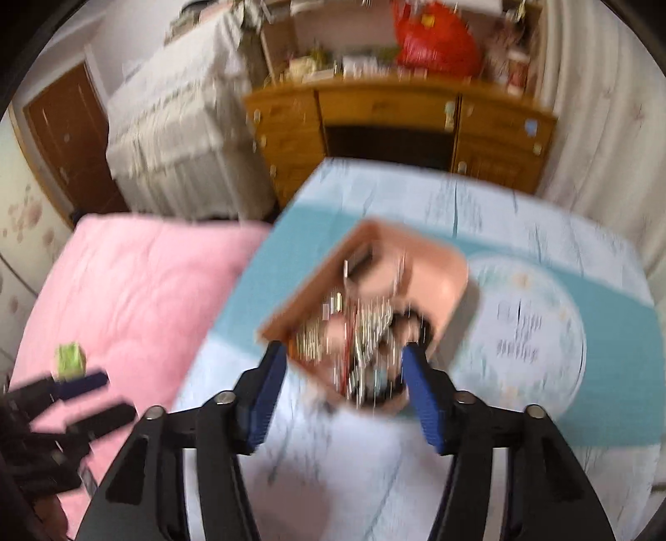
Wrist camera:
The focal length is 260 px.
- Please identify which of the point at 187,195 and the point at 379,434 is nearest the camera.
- The point at 379,434
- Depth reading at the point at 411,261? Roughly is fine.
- 28 centimetres
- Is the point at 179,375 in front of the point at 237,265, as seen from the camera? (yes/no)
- Yes
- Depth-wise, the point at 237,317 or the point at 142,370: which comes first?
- The point at 237,317
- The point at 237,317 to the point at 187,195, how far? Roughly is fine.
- 139 centimetres
